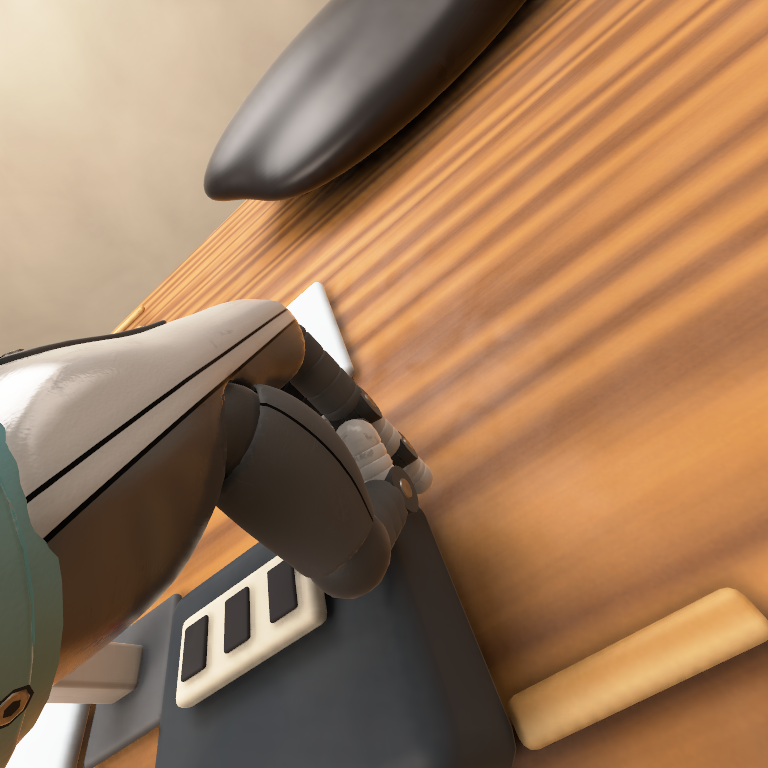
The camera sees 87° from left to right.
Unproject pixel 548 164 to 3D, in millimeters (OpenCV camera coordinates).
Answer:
(119, -158, 289)

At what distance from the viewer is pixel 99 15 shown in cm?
120.0

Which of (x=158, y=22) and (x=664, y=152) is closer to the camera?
(x=664, y=152)

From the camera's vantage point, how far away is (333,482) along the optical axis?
89 mm

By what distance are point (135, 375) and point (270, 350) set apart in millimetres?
42

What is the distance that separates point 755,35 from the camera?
0.238m

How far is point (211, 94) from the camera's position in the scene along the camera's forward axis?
1.381m

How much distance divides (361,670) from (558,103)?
1.322ft

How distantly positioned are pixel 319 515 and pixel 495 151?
36.0cm

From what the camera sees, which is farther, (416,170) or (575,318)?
(416,170)

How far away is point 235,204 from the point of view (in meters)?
1.608

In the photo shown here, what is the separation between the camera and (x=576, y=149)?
0.280 meters

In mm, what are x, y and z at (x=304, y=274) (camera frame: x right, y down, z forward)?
(-88, -122, 445)

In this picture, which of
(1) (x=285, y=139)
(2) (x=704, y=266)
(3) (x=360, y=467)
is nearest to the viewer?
(3) (x=360, y=467)

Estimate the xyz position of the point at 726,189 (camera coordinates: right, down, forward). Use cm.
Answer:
(16.6, -9.4, 19.4)

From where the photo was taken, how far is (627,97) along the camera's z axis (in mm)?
277

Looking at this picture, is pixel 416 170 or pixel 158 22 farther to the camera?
pixel 158 22

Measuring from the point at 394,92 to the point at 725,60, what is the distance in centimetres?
27.9

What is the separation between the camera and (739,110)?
21.5 cm

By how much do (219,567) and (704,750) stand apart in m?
0.251

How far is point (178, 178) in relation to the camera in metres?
1.503

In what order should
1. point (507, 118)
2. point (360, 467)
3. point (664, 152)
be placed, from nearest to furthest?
point (360, 467), point (664, 152), point (507, 118)

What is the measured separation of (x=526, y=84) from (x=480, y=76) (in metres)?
0.104
